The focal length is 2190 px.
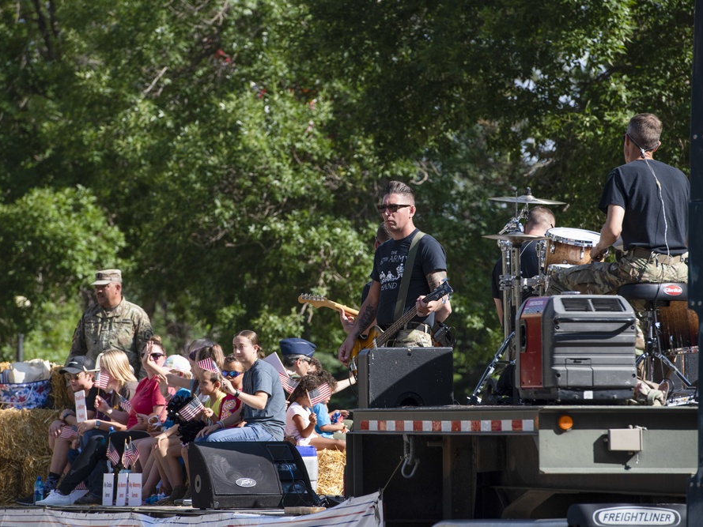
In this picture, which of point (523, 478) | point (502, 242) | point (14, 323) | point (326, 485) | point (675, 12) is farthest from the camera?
point (14, 323)

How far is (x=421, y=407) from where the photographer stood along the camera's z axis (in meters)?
12.1

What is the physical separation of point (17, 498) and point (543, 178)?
1264 centimetres

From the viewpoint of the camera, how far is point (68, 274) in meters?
44.8

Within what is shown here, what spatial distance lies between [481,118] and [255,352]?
11.7 m

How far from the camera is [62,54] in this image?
52.8 meters

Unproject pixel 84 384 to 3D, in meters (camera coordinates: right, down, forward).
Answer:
(-2.67, 1.21, 21.80)

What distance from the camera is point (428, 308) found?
15.1 metres

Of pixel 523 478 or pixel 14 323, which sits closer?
pixel 523 478

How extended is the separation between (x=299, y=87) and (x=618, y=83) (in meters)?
16.5

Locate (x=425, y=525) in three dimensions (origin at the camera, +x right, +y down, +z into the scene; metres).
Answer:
(0.44, 1.56, 13.03)

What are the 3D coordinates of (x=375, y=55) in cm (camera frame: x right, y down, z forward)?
(34, -298, 3128)

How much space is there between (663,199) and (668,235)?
216 millimetres

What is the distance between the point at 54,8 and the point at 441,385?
1700 inches

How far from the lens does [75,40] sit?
48133 millimetres

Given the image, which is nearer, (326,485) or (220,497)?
(220,497)

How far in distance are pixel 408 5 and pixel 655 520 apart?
2219cm

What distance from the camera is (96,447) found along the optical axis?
66.8 ft

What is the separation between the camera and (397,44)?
1241 inches

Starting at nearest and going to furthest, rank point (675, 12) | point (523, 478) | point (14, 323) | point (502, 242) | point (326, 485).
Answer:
1. point (523, 478)
2. point (502, 242)
3. point (326, 485)
4. point (675, 12)
5. point (14, 323)

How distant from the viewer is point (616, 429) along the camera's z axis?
33.2 feet

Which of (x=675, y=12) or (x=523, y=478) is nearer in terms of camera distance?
(x=523, y=478)

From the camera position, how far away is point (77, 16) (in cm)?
4679
